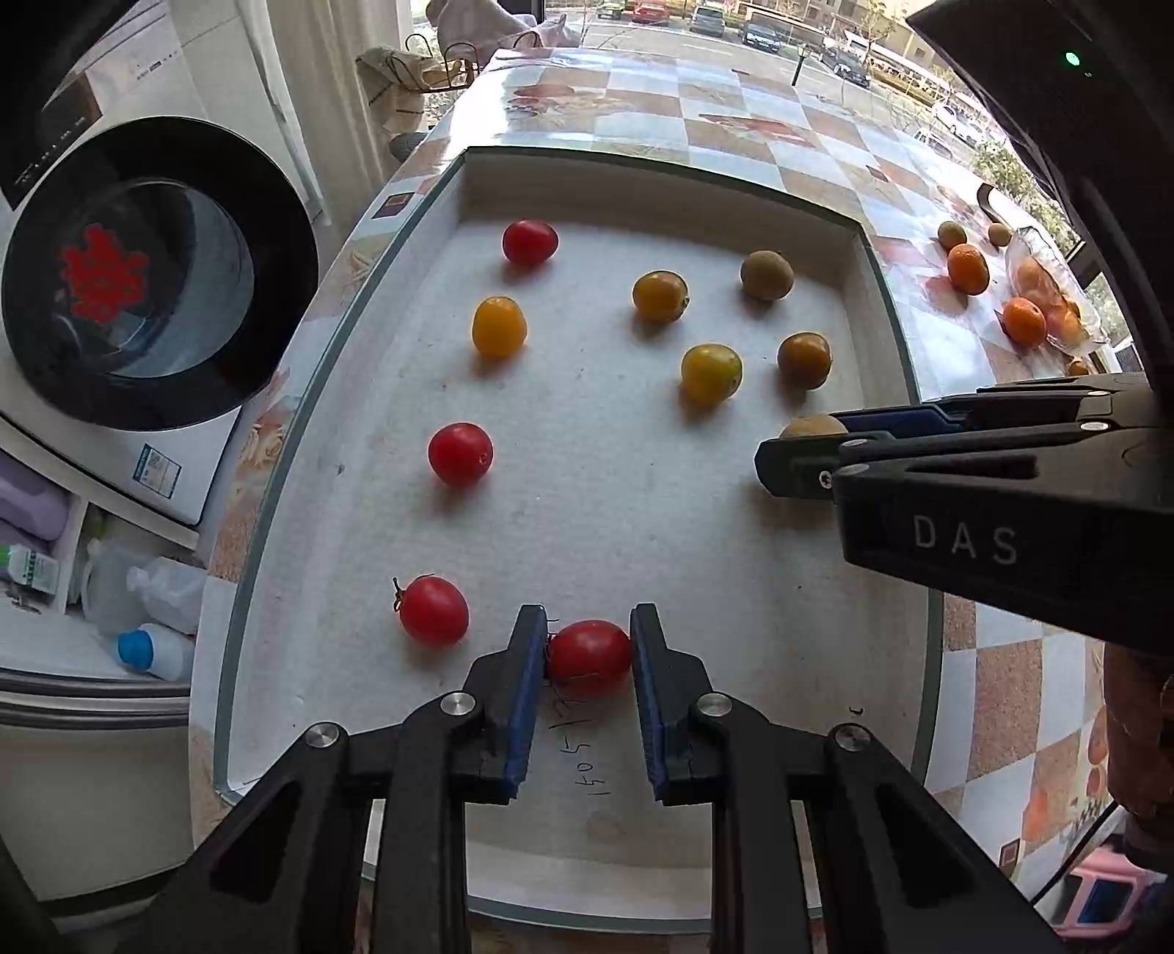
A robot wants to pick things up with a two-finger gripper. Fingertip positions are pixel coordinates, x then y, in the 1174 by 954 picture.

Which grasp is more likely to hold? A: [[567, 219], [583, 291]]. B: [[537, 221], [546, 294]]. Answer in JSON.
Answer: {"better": "B", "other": "slips"}

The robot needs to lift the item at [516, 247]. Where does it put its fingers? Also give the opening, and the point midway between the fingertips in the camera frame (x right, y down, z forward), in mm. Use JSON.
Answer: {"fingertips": [[459, 260], [603, 247]], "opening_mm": 66, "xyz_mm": [-27, -113, 181]}

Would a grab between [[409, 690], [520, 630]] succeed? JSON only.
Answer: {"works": false, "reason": "slips"}

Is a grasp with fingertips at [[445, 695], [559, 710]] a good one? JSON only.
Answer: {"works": false, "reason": "misses"}

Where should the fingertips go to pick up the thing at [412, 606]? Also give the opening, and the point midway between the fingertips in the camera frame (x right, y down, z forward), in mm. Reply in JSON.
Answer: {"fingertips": [[418, 678], [462, 549]], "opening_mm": 43, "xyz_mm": [-46, 34, 129]}

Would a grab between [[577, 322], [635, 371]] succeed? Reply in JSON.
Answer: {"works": false, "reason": "misses"}

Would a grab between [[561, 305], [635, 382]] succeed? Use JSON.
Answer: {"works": false, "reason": "misses"}

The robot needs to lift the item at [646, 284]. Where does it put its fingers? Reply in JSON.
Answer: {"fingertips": [[605, 298], [709, 324]]}

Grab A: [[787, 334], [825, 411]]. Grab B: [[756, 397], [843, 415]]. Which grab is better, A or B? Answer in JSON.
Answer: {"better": "A", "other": "slips"}

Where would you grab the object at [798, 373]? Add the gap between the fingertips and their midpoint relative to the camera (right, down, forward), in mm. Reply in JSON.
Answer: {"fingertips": [[754, 339], [839, 405]], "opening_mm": 44, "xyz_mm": [84, -53, 165]}

